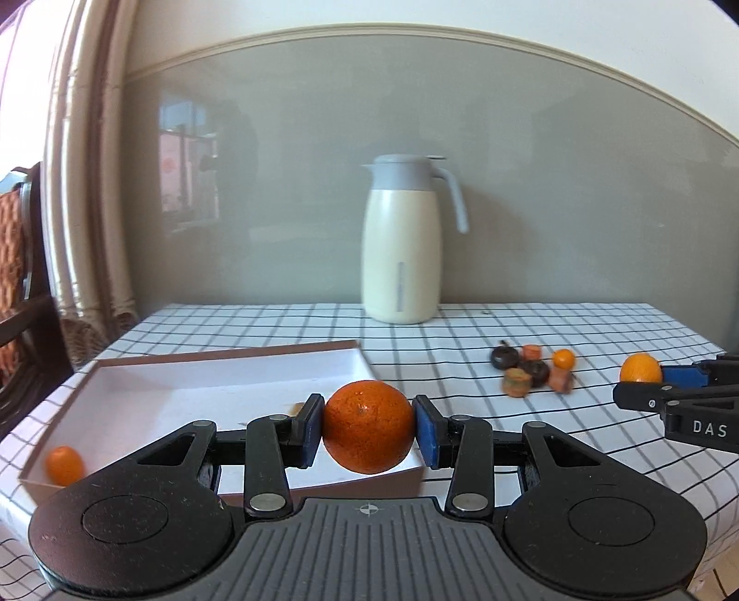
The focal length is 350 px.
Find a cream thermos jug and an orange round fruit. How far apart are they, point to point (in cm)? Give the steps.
Cream thermos jug: pixel (401, 238), depth ≈ 52.6 cm
Orange round fruit: pixel (368, 418), depth ≈ 12.7 cm
Offset in the image plane ≈ 17.0 cm
Depth offset = 52.6 − 12.7 = 39.9 cm
Distance = √(offset in the image plane² + depth offset²) = √(17.0² + 39.9²) = 43.4 cm
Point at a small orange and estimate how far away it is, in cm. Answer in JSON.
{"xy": [563, 358], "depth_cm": 41.0}
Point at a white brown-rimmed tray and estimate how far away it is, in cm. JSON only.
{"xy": [127, 403], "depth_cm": 33.0}
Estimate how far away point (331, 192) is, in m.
0.628
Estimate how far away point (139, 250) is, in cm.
65.8
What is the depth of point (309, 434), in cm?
10.6
